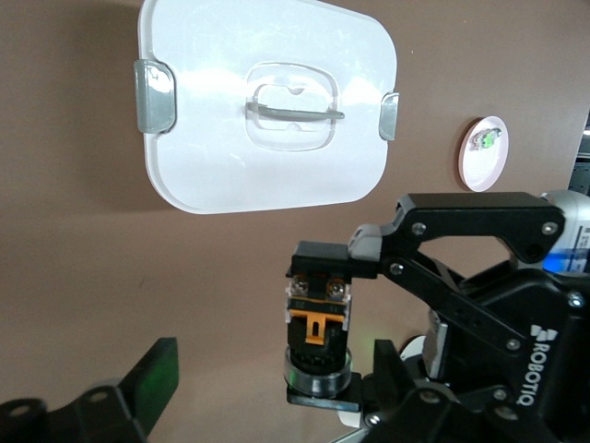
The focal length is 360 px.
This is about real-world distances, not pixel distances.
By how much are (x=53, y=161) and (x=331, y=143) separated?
342 millimetres

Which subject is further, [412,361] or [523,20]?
[523,20]

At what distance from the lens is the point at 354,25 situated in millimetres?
425

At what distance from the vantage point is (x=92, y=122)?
17.33 inches

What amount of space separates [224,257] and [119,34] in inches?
13.31

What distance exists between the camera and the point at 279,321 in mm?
687

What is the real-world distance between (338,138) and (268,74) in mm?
123

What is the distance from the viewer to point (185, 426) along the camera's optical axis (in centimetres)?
63.7

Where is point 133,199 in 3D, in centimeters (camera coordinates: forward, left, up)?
(48.9, 22.7, 3.5)

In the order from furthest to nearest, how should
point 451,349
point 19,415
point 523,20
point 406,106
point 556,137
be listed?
1. point 556,137
2. point 523,20
3. point 406,106
4. point 451,349
5. point 19,415

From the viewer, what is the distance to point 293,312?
0.159 metres

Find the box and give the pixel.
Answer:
[267,107]

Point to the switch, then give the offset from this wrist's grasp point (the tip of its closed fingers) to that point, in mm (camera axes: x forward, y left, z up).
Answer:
(318, 326), offset (-2, -20, 17)

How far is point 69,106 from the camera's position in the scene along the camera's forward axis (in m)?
0.424

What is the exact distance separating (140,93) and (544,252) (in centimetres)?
33.5

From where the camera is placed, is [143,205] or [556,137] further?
[556,137]

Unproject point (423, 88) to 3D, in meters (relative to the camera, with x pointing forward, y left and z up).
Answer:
(0.723, -0.256, 0.279)

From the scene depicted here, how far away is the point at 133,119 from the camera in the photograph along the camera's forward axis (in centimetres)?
46.4

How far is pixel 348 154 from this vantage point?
47.2cm
